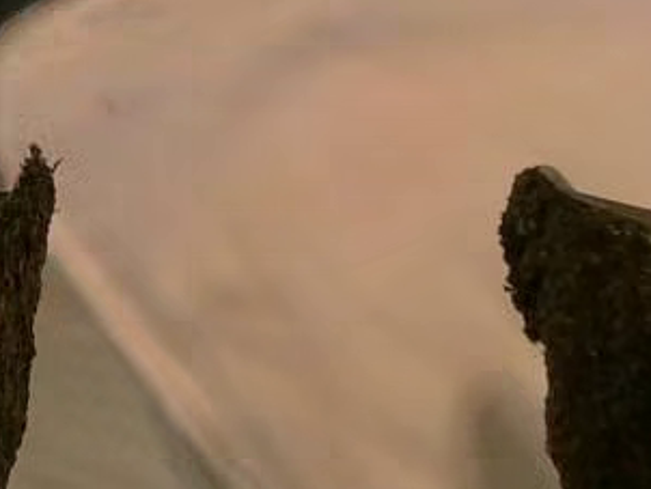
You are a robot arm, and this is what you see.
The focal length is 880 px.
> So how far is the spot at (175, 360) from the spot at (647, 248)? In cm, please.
13.4 centimetres
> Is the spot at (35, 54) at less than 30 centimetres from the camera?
yes
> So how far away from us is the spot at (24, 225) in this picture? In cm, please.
9.3 centimetres
